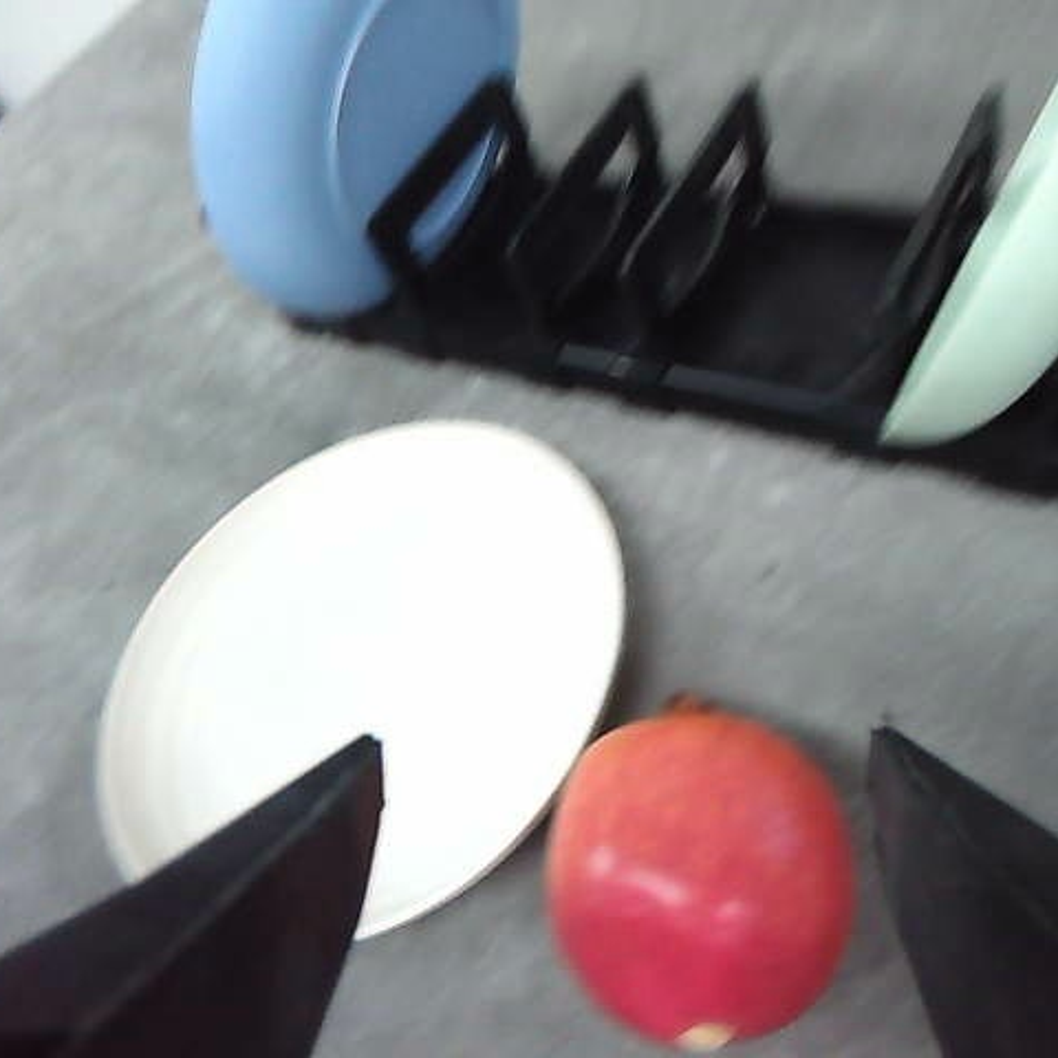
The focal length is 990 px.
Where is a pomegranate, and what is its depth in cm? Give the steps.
Pixel: (699, 860)
Opposite edges: (554, 818), (845, 939)
Size in the image = sqrt((845 - 554)**2 + (939 - 818)**2) = 315 px
Actual size ~ 7.5 cm
Distance from the camera = focal length * actual size / size in the image = 990 * 7.5 / 315 = 23.6 cm
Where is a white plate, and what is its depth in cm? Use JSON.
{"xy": [415, 589], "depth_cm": 38.7}
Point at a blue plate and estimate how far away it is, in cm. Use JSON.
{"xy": [322, 98], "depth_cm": 34.5}
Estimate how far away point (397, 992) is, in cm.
30.4
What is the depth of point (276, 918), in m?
0.093
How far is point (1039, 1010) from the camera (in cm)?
8.4
